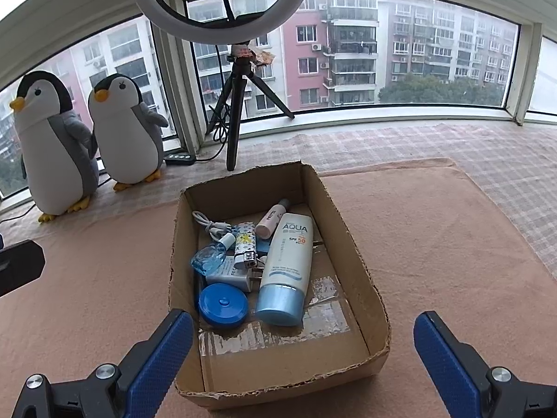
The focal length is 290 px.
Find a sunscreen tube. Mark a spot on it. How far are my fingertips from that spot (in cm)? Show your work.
Where the fingertips would meet: pixel (304, 308), depth ≈ 12.9 cm
Sunscreen tube: pixel (290, 267), depth ≈ 27.7 cm
Forward = object depth − fingertip depth = 27.7 − 12.9 = 14.8 cm
Right of the fingertips ≈ -1.3 cm
Down from the fingertips ≈ 0.1 cm
Total distance = √(forward² + right² + down²) = √(14.8² + (-1.3)² + 0.1²) = 14.9 cm
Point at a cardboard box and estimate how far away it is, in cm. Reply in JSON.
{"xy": [366, 281], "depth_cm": 23.4}
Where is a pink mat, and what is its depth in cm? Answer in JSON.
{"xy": [441, 244], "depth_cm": 33.1}
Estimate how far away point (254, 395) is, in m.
0.17
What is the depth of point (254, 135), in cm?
56.0
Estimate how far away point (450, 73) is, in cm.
57.8
